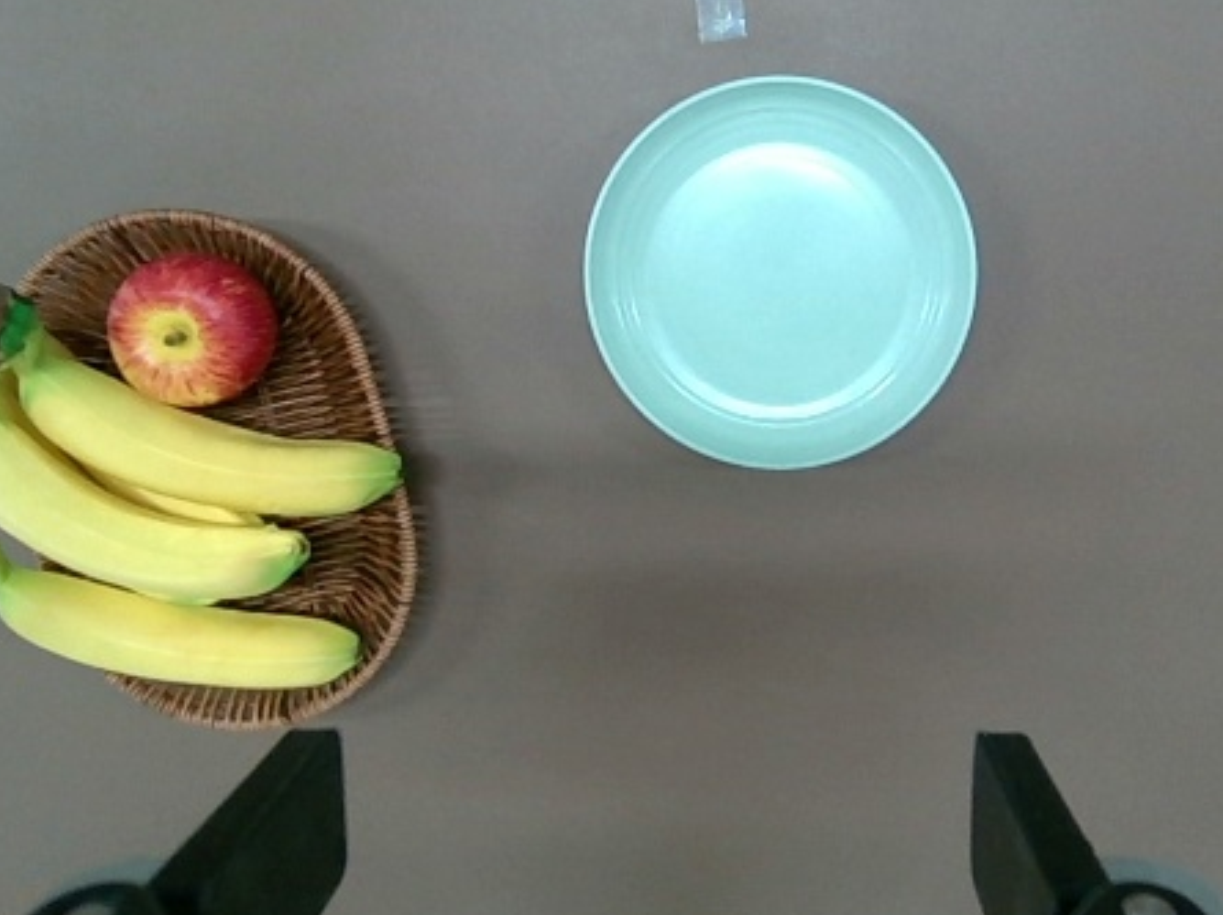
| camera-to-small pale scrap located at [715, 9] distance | 0.54 metres |
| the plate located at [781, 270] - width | 0.20 metres |
